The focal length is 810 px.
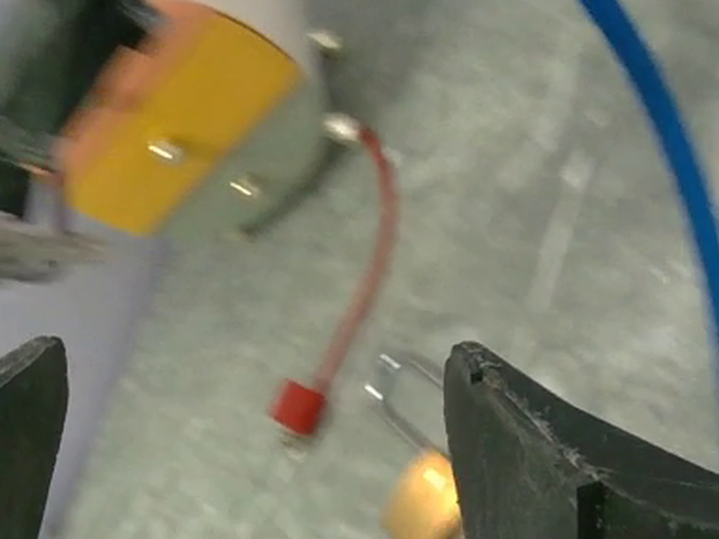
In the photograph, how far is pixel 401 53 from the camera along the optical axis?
2.252 ft

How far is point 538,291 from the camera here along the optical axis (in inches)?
19.22

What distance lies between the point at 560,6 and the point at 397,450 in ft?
1.041

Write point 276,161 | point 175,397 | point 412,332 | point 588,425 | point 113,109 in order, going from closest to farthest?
1. point 588,425
2. point 412,332
3. point 113,109
4. point 276,161
5. point 175,397

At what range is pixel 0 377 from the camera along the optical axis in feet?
0.390

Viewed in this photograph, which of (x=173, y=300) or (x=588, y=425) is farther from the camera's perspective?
(x=173, y=300)

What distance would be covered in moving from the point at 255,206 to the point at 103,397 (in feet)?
1.047

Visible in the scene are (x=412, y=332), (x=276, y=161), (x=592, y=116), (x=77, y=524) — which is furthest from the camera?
(x=77, y=524)

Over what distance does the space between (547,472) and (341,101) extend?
0.657m

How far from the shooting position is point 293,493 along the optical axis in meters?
0.583

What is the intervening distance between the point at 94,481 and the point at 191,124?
1.351ft

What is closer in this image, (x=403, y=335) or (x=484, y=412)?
(x=484, y=412)

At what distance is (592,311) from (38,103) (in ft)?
1.050

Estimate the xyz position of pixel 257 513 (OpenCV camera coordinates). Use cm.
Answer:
(-7.7, 18.1, 60.4)

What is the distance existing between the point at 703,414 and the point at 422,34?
1.302ft

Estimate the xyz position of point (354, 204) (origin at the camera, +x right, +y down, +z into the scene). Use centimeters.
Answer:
(-0.5, -5.2, 65.5)

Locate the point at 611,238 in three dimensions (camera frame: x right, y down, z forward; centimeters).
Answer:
(13.8, -1.7, 46.3)

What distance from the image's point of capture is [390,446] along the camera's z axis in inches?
20.80

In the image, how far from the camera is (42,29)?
190 millimetres

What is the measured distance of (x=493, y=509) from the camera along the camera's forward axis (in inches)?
4.65

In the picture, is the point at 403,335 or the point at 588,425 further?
the point at 403,335

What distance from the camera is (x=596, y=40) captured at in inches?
20.66

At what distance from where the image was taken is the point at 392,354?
0.559 m
